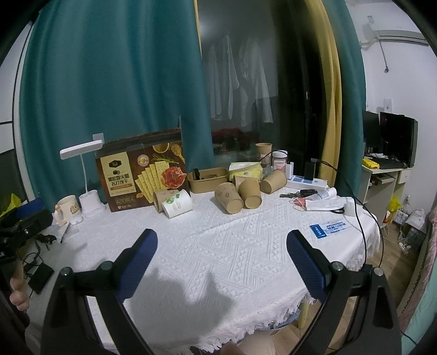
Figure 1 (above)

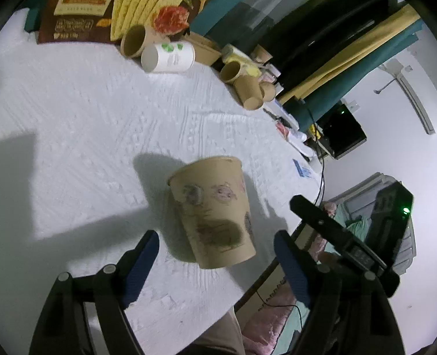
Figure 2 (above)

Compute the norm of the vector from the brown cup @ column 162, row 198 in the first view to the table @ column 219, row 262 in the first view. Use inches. 11.4
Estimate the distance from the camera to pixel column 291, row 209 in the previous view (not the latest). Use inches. 18.8
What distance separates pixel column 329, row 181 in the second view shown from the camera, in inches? 74.1
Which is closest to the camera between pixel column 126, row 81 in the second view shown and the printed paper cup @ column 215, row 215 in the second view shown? printed paper cup @ column 215, row 215 in the second view shown
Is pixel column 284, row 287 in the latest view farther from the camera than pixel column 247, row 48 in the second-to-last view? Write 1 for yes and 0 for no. 0
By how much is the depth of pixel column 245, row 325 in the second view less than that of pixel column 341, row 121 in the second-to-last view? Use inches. 10.2
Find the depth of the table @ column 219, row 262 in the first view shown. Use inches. 12.8
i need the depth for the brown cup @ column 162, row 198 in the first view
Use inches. 20.2
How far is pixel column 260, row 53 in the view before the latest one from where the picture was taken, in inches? 44.7
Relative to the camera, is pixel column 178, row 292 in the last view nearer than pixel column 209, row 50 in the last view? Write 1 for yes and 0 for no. 1
